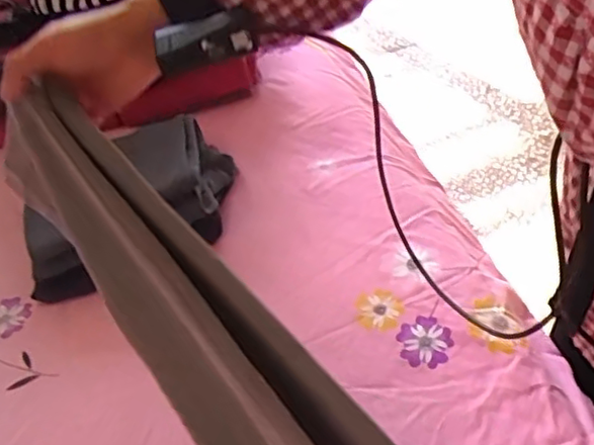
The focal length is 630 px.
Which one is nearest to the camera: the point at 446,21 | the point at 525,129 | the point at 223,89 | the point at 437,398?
the point at 437,398

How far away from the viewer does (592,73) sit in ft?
0.83

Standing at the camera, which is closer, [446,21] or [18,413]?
[18,413]

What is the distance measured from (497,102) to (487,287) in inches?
42.84

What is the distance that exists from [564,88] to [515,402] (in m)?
0.44

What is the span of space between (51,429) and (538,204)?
116.5cm

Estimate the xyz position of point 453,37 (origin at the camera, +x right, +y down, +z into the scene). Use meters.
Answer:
(0.469, -0.554, 1.849)

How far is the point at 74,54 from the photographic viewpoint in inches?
17.90

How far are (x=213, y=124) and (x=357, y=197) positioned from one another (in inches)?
9.27

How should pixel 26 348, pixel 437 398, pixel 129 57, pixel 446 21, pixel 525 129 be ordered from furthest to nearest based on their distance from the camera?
pixel 446 21, pixel 525 129, pixel 26 348, pixel 437 398, pixel 129 57

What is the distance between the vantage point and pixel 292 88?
976 mm

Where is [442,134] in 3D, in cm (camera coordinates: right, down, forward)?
(38.1, -23.4, 163.9)

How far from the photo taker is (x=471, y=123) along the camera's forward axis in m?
1.65

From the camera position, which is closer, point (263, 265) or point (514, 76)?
point (263, 265)

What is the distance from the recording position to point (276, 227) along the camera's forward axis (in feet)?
2.67

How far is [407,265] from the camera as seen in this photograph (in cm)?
74.5

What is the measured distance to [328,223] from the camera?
820 millimetres

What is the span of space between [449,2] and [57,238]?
151.9 cm

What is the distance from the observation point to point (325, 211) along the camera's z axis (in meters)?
0.83

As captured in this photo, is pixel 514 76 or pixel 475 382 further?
pixel 514 76

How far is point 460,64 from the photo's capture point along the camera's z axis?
5.990 ft

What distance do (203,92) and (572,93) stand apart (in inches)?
27.59

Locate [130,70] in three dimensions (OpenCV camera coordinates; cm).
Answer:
(-12.5, -11.5, 46.9)
